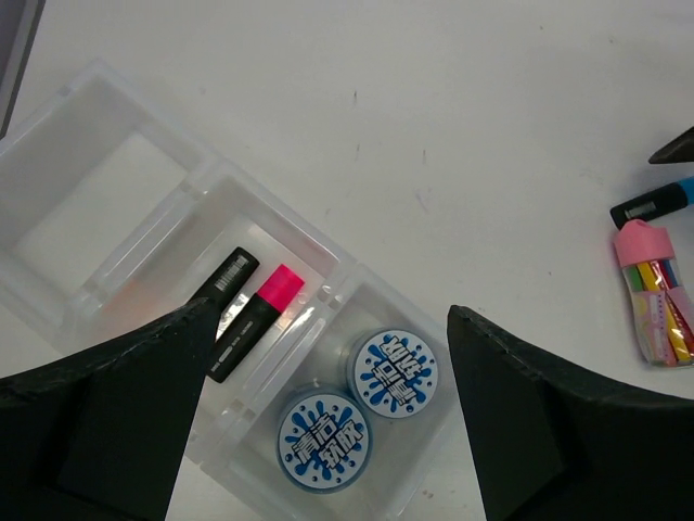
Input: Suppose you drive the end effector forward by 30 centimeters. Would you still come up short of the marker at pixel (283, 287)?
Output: No
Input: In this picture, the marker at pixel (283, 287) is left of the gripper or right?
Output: Left
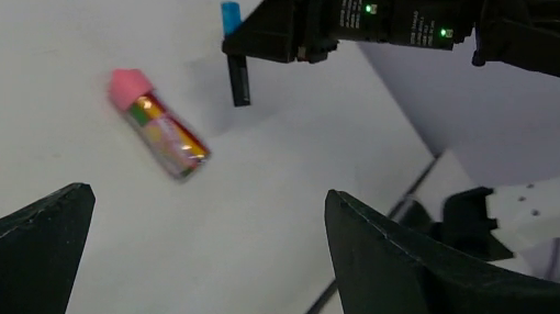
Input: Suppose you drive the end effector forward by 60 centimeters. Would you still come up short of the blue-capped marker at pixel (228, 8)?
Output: No
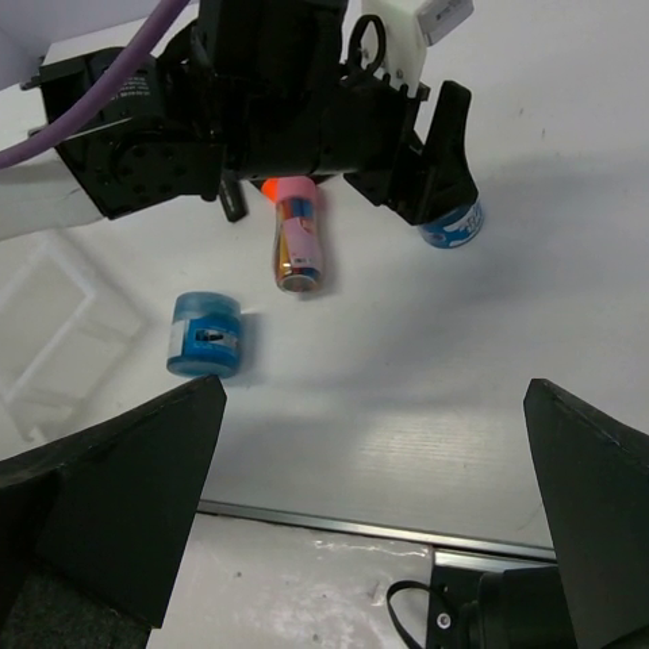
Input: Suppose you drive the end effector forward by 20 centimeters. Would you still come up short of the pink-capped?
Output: Yes
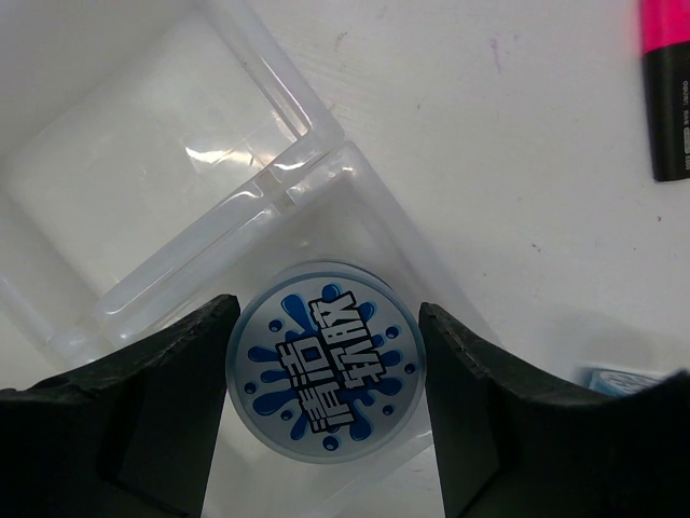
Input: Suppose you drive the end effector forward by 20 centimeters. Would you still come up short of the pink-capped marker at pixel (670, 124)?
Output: No
